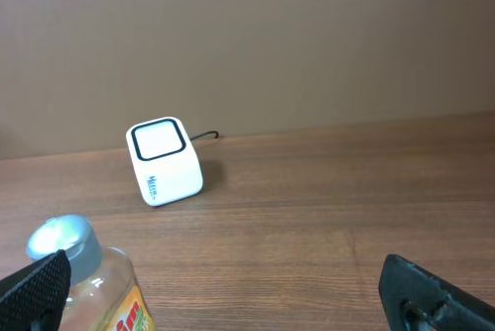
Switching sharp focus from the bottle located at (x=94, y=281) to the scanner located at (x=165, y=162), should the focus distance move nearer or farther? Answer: farther
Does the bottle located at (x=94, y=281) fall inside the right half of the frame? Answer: no
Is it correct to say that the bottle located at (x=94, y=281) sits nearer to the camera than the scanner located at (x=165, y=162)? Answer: yes
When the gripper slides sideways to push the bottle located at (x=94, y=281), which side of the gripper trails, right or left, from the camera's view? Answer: right
